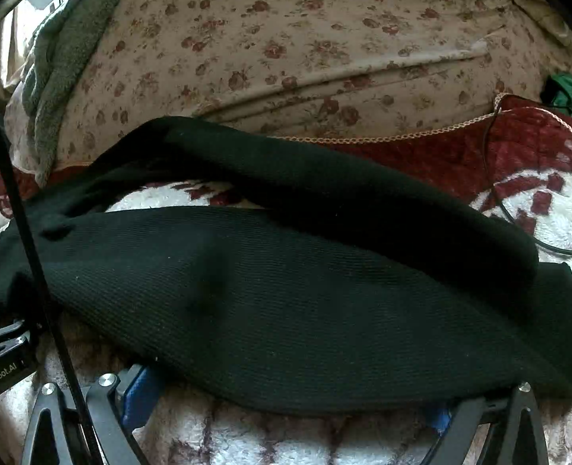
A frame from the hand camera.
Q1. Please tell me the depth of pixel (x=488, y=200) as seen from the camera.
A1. Approximately 17.8 cm

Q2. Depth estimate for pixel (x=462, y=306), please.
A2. Approximately 9.3 cm

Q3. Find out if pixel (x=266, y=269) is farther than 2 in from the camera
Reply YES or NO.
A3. YES

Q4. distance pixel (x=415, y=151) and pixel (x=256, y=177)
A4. Approximately 20.4 cm

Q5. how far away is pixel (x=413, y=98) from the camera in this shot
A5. Approximately 23.7 cm

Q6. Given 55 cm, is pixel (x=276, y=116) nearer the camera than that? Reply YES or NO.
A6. YES

